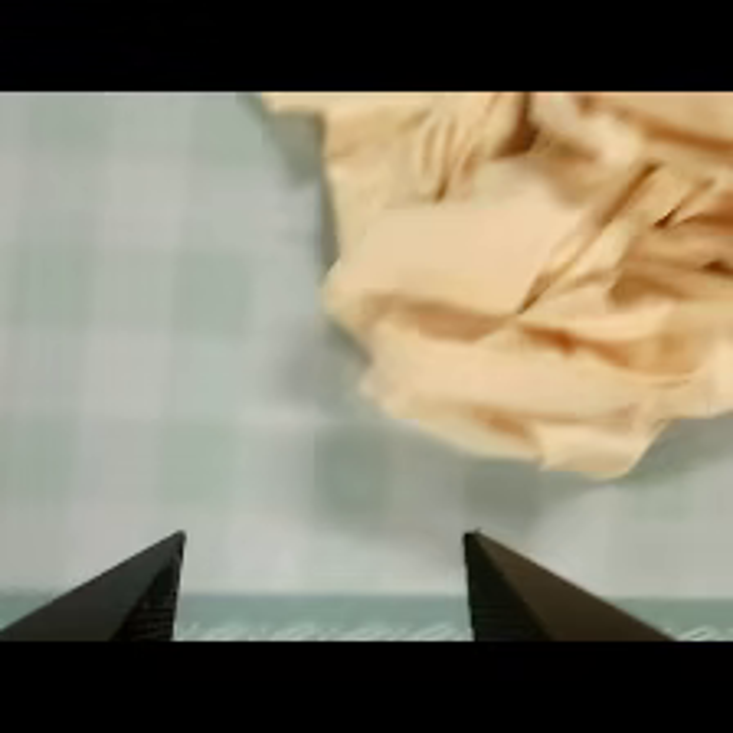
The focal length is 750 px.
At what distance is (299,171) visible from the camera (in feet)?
1.255

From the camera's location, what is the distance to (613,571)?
40.5cm

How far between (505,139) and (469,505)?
0.604ft

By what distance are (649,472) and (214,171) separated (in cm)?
28.0

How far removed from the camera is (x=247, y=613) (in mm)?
383

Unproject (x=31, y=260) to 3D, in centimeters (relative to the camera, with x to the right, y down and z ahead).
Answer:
(-14.2, -7.3, 37.0)

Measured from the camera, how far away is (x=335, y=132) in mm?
368

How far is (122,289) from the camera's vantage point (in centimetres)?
37.7

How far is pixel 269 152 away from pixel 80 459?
0.597ft

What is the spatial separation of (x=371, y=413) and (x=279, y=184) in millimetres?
126

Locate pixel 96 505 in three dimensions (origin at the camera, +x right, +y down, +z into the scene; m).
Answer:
(-0.111, 0.049, 0.376)

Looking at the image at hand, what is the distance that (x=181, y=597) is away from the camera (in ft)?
1.247

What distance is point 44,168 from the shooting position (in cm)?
36.8

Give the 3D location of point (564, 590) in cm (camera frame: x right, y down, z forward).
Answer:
(5.1, 3.8, 15.5)

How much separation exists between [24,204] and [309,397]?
169mm

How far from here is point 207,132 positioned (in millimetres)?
376

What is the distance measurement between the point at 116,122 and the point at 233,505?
0.199 m

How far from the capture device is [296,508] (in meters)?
0.387
